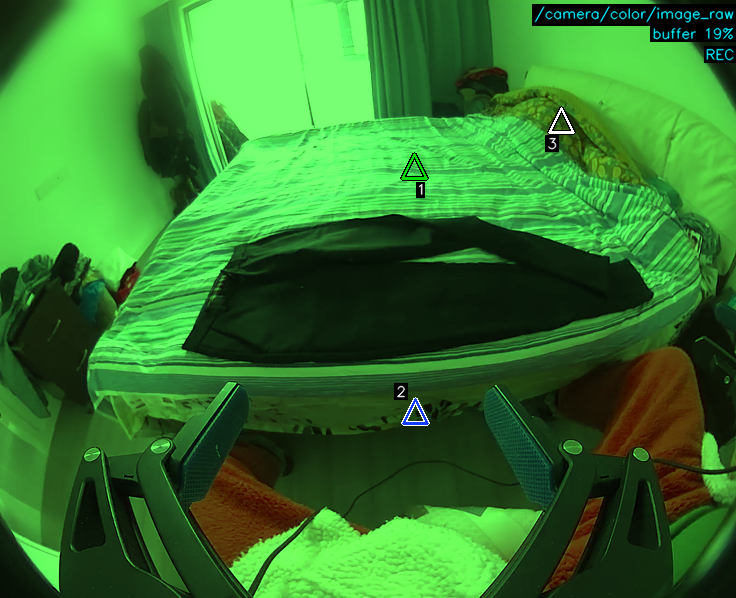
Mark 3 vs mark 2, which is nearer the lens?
mark 2

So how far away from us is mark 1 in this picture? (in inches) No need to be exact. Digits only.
39

